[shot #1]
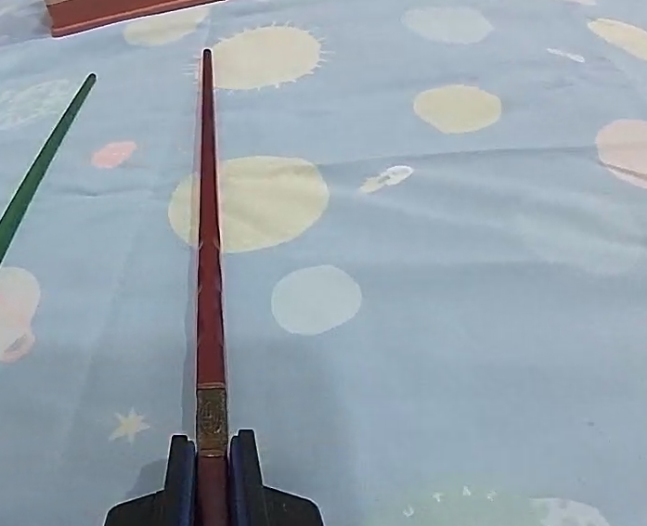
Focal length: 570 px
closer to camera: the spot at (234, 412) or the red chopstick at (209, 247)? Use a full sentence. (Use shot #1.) Between the spot at (234, 412) and the red chopstick at (209, 247), the one more in the foreground is the spot at (234, 412).
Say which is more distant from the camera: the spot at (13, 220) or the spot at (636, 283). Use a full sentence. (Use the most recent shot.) Of the pair the spot at (13, 220) and the spot at (636, 283), the one farther out is the spot at (13, 220).
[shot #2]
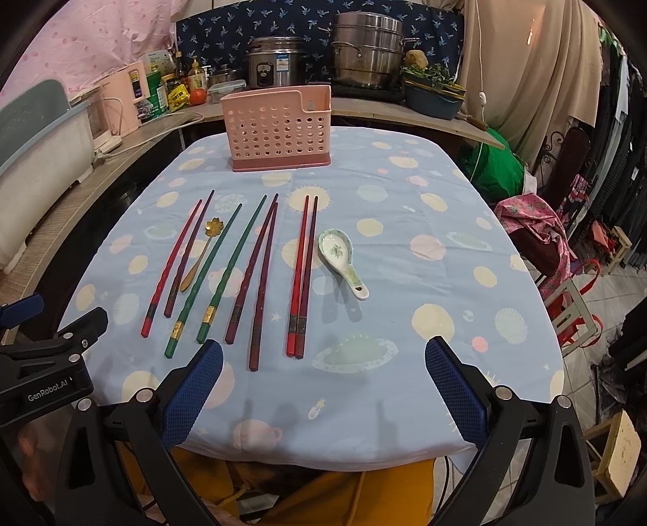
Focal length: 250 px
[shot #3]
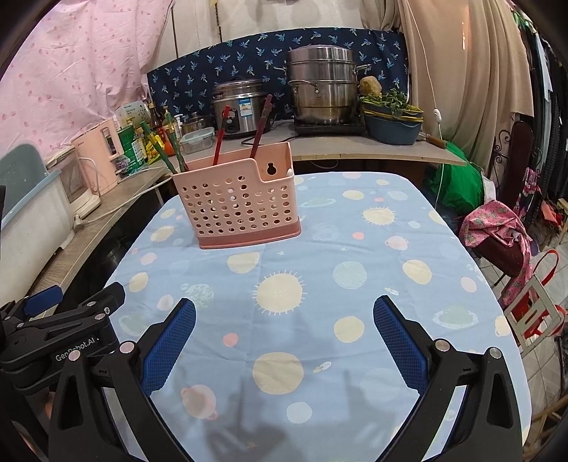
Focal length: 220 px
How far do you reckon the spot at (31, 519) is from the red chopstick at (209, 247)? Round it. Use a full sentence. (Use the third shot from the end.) The distance separating the spot at (31, 519) and the red chopstick at (209, 247) is roughly 4in.
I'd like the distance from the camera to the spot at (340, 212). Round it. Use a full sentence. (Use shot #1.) Seen from the camera, the spot at (340, 212) lies at a depth of 7in.
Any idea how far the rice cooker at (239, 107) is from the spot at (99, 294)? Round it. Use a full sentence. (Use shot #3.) Measured in 3D, the distance from the rice cooker at (239, 107) to the spot at (99, 294) is 34in.
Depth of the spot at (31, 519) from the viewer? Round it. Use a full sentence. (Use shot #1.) Relative to the camera, the spot at (31, 519) sits at a depth of 4in.
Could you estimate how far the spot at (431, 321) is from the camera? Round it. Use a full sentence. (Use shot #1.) By my estimate, the spot at (431, 321) is 6in from the camera.
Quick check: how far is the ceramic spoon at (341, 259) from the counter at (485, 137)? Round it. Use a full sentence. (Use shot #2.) From the ceramic spoon at (341, 259) to the counter at (485, 137) it is 31in.
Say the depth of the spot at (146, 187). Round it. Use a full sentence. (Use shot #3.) The depth of the spot at (146, 187) is 21in.
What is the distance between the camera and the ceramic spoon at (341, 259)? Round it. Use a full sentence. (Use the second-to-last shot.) The ceramic spoon at (341, 259) lies at roughly 11in from the camera.
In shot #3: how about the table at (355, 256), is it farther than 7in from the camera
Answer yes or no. Yes.
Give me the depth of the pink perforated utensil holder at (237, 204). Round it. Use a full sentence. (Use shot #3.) The distance from the camera to the pink perforated utensil holder at (237, 204) is 13in.
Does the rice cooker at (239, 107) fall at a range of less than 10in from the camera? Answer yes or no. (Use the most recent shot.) No.
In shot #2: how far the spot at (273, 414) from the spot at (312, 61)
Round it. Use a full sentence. The distance of the spot at (273, 414) from the spot at (312, 61) is about 54in.
